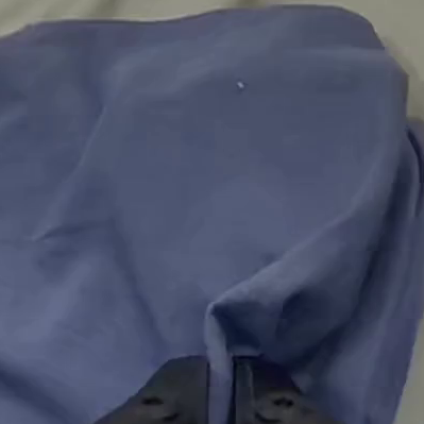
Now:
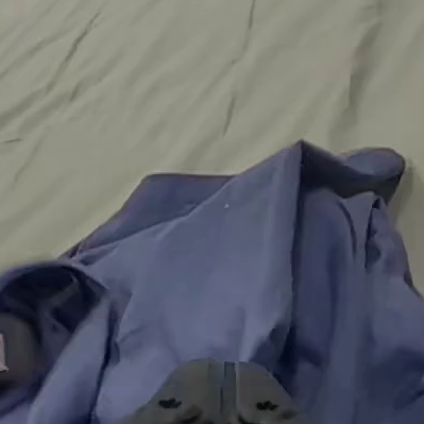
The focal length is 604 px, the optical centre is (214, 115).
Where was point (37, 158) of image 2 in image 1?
out of view
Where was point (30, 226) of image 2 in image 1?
out of view
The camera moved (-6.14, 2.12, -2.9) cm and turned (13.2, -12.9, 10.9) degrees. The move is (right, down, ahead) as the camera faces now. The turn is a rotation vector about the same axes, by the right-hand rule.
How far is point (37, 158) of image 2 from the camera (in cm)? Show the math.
Match in image 1: out of view, so can't triangulate
Depth ≈ 43.9 cm
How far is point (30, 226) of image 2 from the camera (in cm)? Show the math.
Match in image 1: out of view, so can't triangulate
Depth ≈ 37.5 cm
